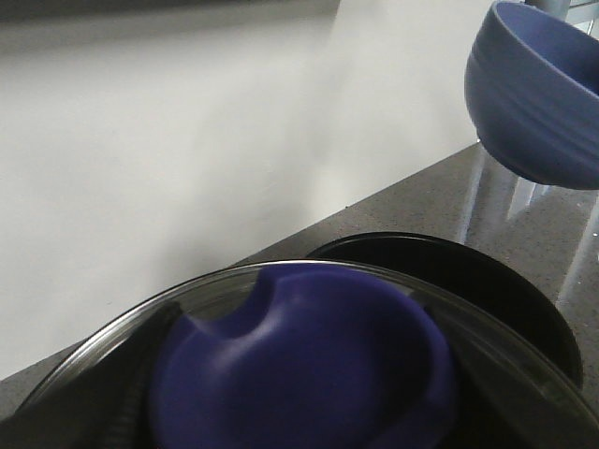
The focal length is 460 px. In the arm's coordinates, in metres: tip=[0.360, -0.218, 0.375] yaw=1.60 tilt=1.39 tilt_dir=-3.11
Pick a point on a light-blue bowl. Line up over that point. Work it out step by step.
Light-blue bowl: at (531, 83)
Spot straight below the gripper: (298, 336)
Offset right in the picture ≈ 0.129 m
Offset up in the picture ≈ 0.172 m
Picture right, in the arm's axes = (cos(yaw), sin(yaw)) = (cos(1.60), sin(1.60)) = (-0.029, 1.000)
Picture up, in the arm's axes = (-sin(yaw), cos(yaw)) = (-1.000, -0.029)
Move = offset right × picture right + offset up × picture up = 0.129 × (-0.029, 1.000) + 0.172 × (-1.000, -0.029) = (-0.176, 0.124) m
Goal = tip + move = (0.360, -0.218) + (-0.176, 0.124) = (0.184, -0.094) m
Length of the move = √((-0.176)² + 0.124²) = 0.215 m
Lined up to begin with (within 0.02 m)? 0.215 ≥ 0.02, so no
